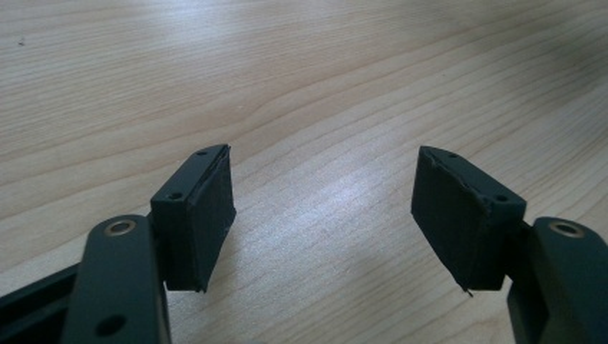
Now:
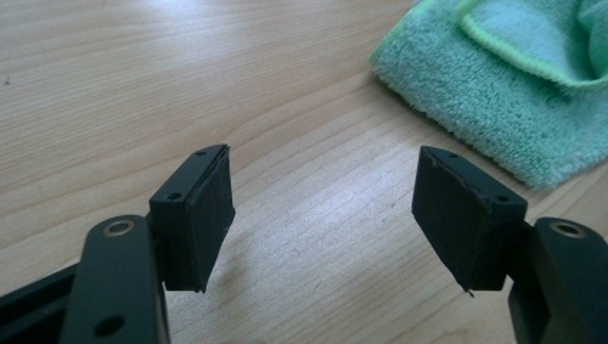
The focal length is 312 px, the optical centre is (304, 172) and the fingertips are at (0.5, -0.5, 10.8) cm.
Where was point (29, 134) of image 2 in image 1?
[46, 97]
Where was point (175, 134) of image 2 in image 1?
[199, 107]
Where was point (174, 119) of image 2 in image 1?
[197, 92]
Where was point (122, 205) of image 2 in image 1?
[144, 176]
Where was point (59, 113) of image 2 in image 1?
[77, 79]
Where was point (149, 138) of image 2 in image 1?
[172, 110]
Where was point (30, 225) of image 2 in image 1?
[48, 191]
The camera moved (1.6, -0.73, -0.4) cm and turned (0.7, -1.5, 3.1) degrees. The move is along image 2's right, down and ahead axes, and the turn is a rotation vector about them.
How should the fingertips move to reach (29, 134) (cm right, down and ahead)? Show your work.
Same point in image 1: (46, 97)
Lens distortion: small
Corrected for the turn = (46, 97) rotated by (-0.7, 1.5, -3.1) degrees = (57, 116)
Disparity in x = 57 - 29 = 28 px
Pixels from centre = 57 - 304 = -247 px
Depth = (focal length * move right - pixels from centre * move ahead) / disparity = (312 * 1.6 - (-247) * (-0.4)) / 28 = (499.2 - 98.8) / 28 = 400.4 / 28 = 14.3 cm
Right of the camera = (x - centre x) * depth / focal length = (29 - 304) * 14.3 / 312 = -12.6 cm
Down from the camera = (y - centre y) * depth / focal length = (134 - 172) * 14.3 / 312 = -1.7 cm
From the fingertips = (right, down, depth) - fingertips = (-12.6, -1.7, 14.3) - (0.5, -0.5, 10.8) = (-13.1, -1.2, 3.5) cm
Is that point where the fingertips would close? no
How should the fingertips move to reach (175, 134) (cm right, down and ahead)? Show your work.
Same point in image 1: (199, 107)
Lens distortion: small
Corrected for the turn = (199, 107) rotated by (-0.7, 1.5, -3.1) degrees = (205, 117)
Disparity in x = 205 - 175 = 30 px
Pixels from centre = 205 - 304 = -99 px
Depth = (focal length * move right - pixels from centre * move ahead) / disparity = (312 * 1.6 - (-99) * (-0.4)) / 30 = (499.2 - 39.6) / 30 = 459.6 / 30 = 15.3 cm
Right of the camera = (x - centre x) * depth / focal length = (175 - 304) * 15.3 / 312 = -6.3 cm
Down from the camera = (y - centre y) * depth / focal length = (134 - 172) * 15.3 / 312 = -1.9 cm
From the fingertips = (right, down, depth) - fingertips = (-6.3, -1.9, 15.3) - (0.5, -0.5, 10.8) = (-6.8, -1.4, 4.5) cm
Is that point where the fingertips would close? no
